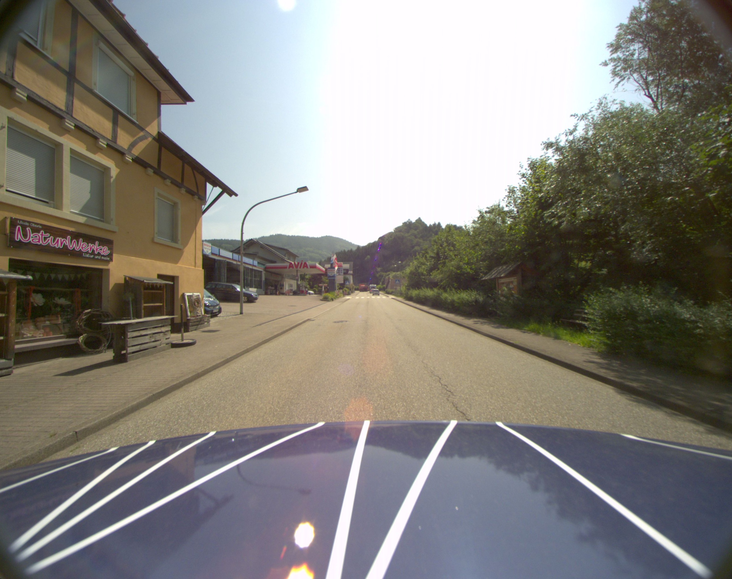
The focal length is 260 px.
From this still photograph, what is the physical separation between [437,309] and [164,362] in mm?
16818

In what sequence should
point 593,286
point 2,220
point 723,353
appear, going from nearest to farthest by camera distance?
point 723,353 < point 2,220 < point 593,286

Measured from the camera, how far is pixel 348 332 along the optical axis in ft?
32.9

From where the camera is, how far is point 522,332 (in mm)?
9298

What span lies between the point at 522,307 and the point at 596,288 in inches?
94.7

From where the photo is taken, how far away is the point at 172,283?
9.28 meters

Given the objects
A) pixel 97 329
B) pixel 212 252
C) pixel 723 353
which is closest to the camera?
pixel 723 353

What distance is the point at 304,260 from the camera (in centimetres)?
3914

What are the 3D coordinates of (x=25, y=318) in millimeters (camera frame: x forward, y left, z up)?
(5468, 7275, -548)

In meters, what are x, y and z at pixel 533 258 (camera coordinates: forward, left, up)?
(12.07, -7.80, 1.57)

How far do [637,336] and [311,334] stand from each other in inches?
354

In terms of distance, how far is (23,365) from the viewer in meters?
5.12

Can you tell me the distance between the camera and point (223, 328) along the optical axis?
11.0m

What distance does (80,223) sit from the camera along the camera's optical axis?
637 cm

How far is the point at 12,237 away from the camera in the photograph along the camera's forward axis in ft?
16.2

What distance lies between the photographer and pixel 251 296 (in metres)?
21.5

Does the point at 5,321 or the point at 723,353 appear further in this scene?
the point at 5,321

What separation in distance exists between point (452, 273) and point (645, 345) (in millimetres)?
16222

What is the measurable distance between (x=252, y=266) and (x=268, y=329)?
89.4 ft

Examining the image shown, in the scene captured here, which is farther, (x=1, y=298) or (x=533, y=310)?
(x=533, y=310)

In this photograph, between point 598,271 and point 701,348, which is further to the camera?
point 598,271

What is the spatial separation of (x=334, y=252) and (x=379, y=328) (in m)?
31.2

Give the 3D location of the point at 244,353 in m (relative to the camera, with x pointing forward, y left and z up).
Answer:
(6.78, 3.24, -1.61)
